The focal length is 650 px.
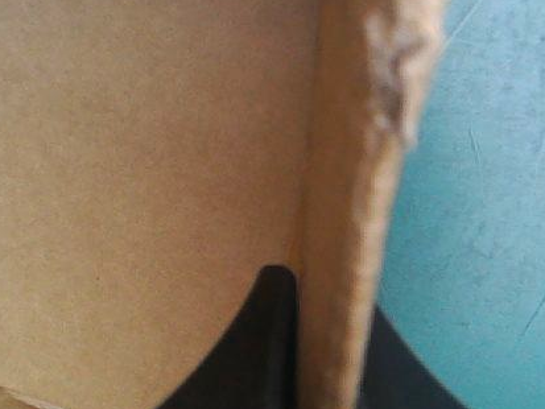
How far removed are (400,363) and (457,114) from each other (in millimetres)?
160

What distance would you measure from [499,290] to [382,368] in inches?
6.58

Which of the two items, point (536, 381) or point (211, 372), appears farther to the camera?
point (536, 381)

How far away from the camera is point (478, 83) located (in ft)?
0.75

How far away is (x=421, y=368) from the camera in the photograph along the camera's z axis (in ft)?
0.28

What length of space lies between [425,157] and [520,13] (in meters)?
0.06

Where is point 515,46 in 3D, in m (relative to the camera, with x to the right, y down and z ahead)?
(0.086, -0.056, 0.224)

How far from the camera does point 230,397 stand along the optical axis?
8.0 cm

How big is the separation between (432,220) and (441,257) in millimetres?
14

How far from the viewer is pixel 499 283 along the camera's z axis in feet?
0.78

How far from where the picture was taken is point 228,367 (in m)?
0.09

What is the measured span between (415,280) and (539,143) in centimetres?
6.7

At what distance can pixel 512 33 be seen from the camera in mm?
223

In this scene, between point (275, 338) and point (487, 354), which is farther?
point (487, 354)

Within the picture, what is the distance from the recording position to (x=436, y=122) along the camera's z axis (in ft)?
0.76

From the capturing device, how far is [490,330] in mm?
242

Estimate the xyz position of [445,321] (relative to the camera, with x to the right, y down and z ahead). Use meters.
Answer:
(0.064, 0.043, 0.244)

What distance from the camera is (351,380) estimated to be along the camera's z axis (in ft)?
0.28

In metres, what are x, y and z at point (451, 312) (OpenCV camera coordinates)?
(0.066, 0.039, 0.243)

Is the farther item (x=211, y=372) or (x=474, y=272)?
(x=474, y=272)
